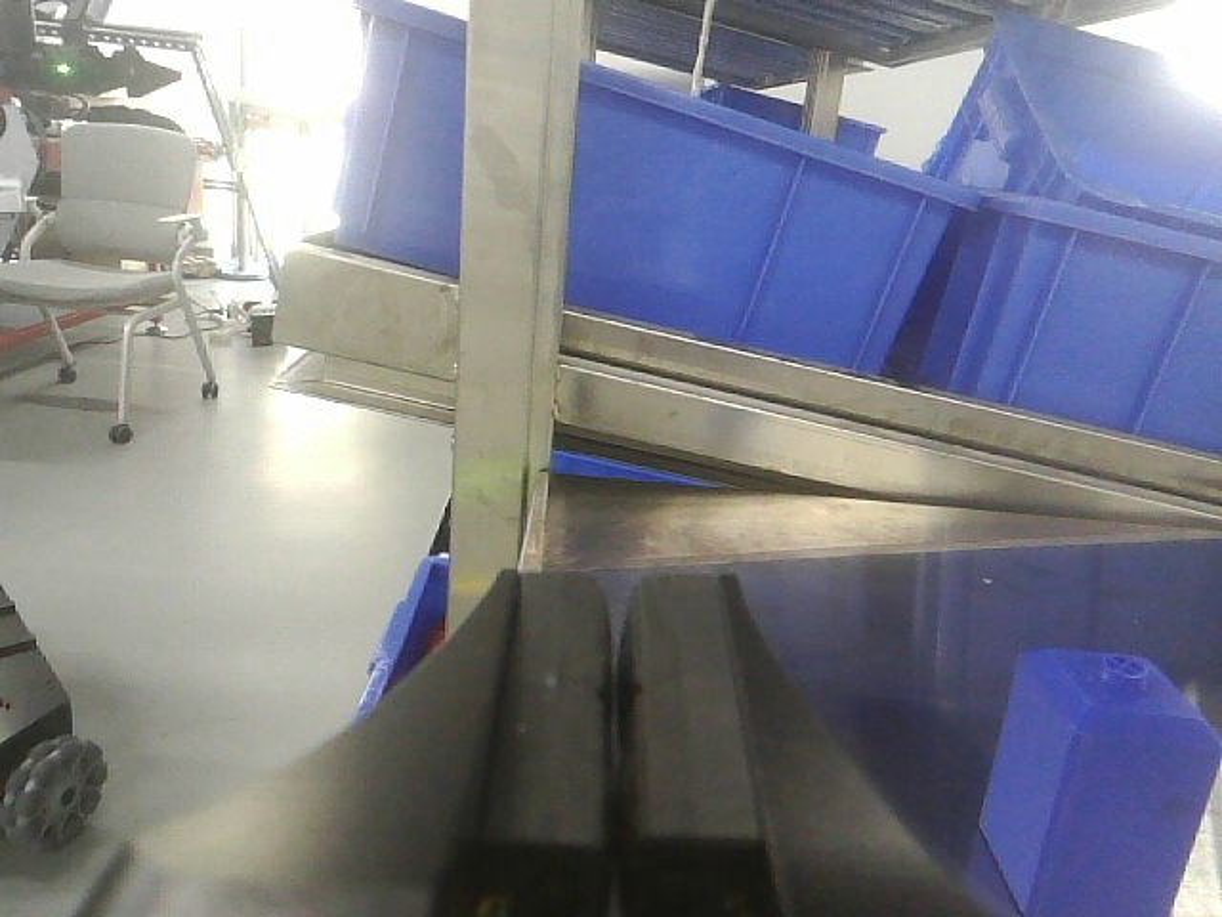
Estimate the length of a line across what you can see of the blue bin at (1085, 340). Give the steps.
Physical size ≈ 14.6 cm
Endpoints: (1068, 416), (1115, 215)
Apparent size = sqrt((1115 - 1068)^2 + (416 - 215)^2) = 206 px
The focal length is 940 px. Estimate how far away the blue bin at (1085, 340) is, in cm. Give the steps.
Depth = focal length * physical size / apparent size = 940 * 14.6 / 206 = 66.6 cm
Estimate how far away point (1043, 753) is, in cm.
29.0
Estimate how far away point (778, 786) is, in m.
0.076
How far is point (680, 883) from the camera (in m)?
0.072
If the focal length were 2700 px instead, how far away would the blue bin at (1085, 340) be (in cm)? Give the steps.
Depth = focal length * physical size / apparent size = 2700 * 14.6 / 206 = 191.4 cm
